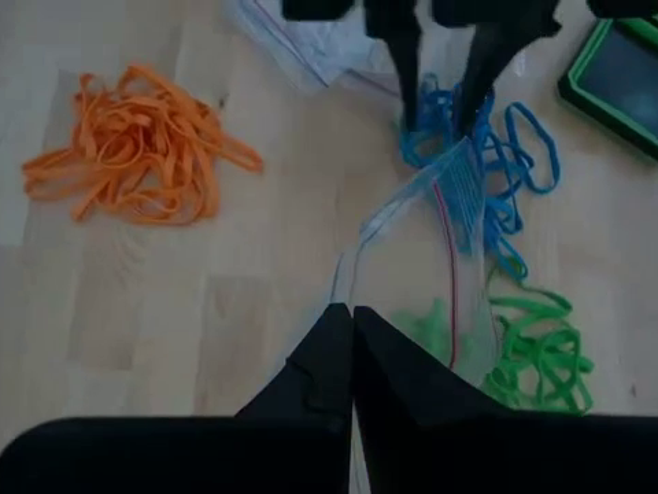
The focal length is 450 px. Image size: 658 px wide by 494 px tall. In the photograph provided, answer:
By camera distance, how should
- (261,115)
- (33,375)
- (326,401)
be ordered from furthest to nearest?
(261,115) > (33,375) > (326,401)

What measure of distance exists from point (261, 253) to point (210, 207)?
0.157ft

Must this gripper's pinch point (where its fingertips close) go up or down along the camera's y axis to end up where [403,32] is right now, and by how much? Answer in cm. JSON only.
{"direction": "up", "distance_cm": 13.0}

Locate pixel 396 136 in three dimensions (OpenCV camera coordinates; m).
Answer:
(0.052, -0.085, 0.348)

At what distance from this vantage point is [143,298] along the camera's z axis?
0.968ft

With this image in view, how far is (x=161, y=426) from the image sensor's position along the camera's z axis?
0.035 meters

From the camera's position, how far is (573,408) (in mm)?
316

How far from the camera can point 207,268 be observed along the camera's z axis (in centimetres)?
30.6

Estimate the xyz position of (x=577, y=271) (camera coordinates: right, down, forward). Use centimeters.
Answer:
(18.7, 1.8, 34.6)

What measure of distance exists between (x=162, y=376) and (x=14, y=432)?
0.095m

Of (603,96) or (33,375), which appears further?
(603,96)

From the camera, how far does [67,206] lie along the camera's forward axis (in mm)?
301

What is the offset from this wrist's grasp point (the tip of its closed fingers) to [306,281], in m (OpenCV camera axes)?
(-0.021, 0.006, 0.204)

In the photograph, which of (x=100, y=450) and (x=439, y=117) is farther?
(x=439, y=117)

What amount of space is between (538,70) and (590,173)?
9.6cm

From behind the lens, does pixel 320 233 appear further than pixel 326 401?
Yes

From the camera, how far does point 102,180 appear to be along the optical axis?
0.984 feet

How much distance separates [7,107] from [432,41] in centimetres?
33.0

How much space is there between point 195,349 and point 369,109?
22.0 centimetres

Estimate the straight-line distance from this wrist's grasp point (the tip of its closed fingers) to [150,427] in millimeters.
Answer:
77

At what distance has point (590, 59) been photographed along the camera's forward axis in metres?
0.377

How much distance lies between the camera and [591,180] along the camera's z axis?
365mm

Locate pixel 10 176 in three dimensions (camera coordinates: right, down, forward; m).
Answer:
(-0.224, -0.050, 0.299)

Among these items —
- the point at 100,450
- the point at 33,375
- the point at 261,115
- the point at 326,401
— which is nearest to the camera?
the point at 100,450

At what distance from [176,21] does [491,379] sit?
0.354 m

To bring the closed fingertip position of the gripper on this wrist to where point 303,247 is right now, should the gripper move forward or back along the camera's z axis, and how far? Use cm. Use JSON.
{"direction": "forward", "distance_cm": 20.9}

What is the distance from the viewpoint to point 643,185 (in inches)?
14.59
